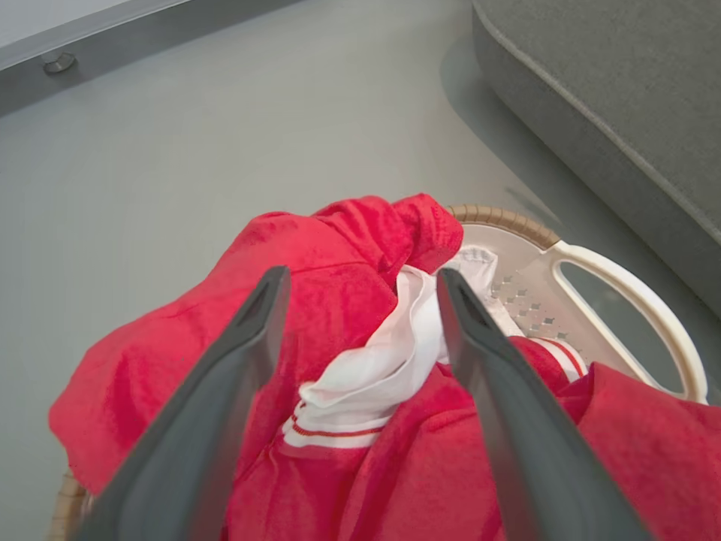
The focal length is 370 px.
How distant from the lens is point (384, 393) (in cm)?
17.8

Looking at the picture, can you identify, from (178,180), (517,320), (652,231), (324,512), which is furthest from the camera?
(178,180)

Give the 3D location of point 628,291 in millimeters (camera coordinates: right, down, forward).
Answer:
(142, 11, 192)

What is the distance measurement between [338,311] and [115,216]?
29.9 centimetres

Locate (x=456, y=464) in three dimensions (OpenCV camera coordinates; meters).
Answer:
(0.047, 0.095, 0.180)

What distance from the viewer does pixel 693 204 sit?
27.7cm

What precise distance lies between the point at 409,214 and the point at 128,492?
0.171 m

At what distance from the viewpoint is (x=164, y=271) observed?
0.339 metres

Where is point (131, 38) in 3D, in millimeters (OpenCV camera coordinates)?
(-292, -296, 436)

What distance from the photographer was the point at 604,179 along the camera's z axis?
33.3 centimetres

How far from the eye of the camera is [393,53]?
0.478 m

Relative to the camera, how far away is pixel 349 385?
6.52 inches

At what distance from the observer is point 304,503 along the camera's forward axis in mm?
173

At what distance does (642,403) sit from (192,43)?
565 millimetres

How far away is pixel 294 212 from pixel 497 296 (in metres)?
0.216

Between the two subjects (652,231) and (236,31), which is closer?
(652,231)

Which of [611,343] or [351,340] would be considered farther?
[611,343]

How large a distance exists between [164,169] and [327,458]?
33.7 centimetres

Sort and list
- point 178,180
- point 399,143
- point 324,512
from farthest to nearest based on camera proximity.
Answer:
point 399,143 → point 178,180 → point 324,512

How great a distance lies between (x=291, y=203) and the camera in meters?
0.381

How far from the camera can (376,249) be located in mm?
193

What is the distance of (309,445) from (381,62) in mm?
465

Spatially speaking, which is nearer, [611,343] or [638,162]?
[611,343]
